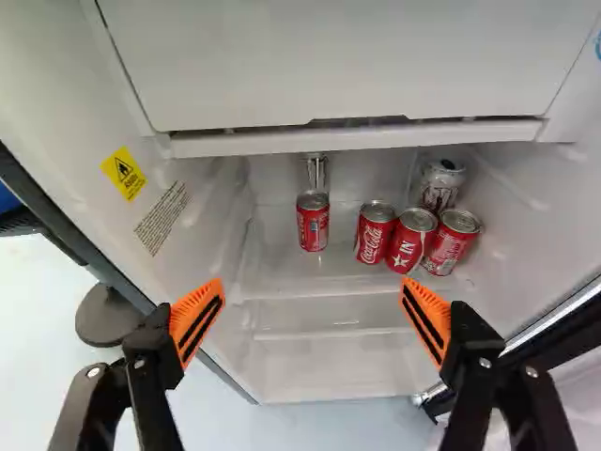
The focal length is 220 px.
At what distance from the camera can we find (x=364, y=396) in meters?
0.57

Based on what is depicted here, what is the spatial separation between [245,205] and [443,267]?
0.38 m

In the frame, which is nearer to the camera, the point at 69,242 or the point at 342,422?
the point at 69,242

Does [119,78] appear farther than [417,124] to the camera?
No

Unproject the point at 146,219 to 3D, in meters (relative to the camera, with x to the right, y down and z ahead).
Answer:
(-0.132, -0.012, 0.180)

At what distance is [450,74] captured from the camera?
0.16 metres

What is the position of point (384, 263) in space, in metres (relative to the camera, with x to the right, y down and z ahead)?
(0.131, 0.051, 0.393)

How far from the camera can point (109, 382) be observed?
0.10 metres

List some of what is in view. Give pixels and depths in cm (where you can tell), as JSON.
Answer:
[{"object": "shelf", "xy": [318, 284]}, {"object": "silver can", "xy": [439, 183], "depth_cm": 33.6}]

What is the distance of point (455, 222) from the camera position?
0.32 metres

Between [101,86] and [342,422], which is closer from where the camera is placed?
[101,86]

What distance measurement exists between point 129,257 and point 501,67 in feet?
1.01

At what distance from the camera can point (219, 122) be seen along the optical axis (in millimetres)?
175

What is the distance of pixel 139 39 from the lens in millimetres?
134

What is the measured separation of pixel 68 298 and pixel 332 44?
1.17m

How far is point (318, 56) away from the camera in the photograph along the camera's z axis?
0.15m

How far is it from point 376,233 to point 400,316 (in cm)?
23.9

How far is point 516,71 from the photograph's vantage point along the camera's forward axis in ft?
0.53
